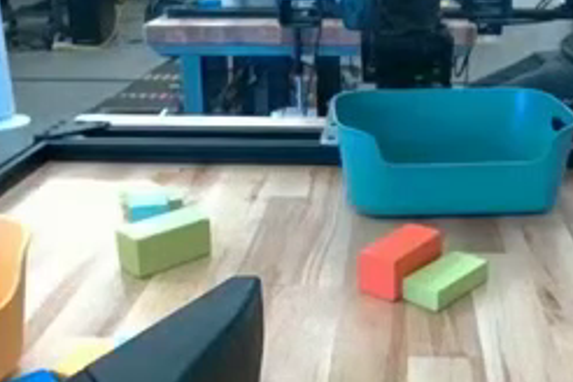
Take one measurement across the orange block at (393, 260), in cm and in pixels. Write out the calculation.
Physical size ~ 6.3 cm
Edge pixels: (364, 292), (424, 226)
Size in the image = sqrt((424 - 364)**2 + (292 - 226)**2) = 89 px
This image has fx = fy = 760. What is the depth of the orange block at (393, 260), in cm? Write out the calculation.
Depth = focal length * physical size / size in the image = 760 * 6.3 / 89 = 53.8 cm
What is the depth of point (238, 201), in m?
0.670
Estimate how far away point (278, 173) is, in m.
0.736
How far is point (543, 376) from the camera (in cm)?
42.2
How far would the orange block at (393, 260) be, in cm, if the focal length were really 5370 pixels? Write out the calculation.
Depth = focal length * physical size / size in the image = 5370 * 6.3 / 89 = 380.1 cm
